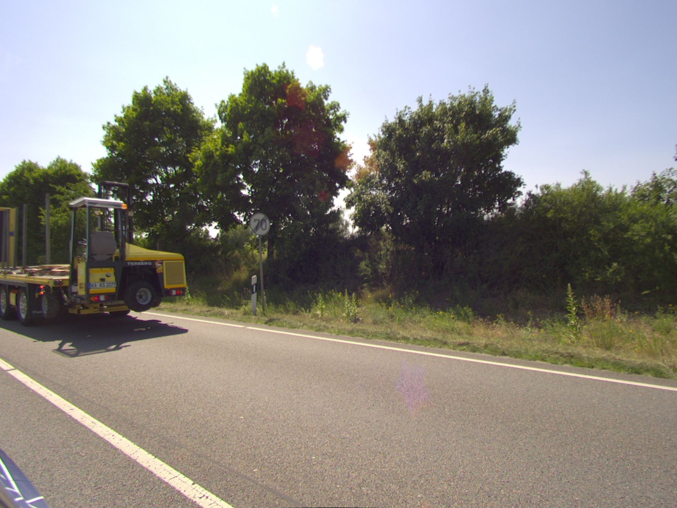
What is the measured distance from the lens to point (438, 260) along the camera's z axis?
13.1 m

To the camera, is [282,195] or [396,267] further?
[282,195]

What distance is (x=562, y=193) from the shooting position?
35.1 feet

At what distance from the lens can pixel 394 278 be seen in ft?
45.0

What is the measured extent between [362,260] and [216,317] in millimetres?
5631

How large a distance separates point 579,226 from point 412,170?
15.5 ft

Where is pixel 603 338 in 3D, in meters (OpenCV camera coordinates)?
(5.18, 1.59, 8.30)

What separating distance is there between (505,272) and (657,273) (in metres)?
3.30

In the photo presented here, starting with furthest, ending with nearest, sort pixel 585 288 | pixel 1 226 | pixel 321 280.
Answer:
pixel 1 226 > pixel 321 280 > pixel 585 288

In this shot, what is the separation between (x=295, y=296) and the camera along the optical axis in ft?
47.4

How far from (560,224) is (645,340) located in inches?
178

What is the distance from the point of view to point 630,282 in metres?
9.77

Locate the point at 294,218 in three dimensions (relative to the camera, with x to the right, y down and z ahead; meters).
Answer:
(-1.83, -1.42, 17.49)

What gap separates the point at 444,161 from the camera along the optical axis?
12.8 meters

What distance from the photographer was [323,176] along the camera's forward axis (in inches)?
670

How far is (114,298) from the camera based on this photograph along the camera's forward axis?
721 cm

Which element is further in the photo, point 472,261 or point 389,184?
point 389,184

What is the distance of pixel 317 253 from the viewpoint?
52.7 feet

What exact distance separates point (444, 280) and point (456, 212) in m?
3.02

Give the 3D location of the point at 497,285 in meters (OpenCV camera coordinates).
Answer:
(4.43, 0.84, 11.78)

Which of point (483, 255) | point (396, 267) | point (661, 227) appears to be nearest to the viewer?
point (661, 227)

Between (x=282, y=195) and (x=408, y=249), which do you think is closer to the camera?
(x=408, y=249)

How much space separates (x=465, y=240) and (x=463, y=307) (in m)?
3.34
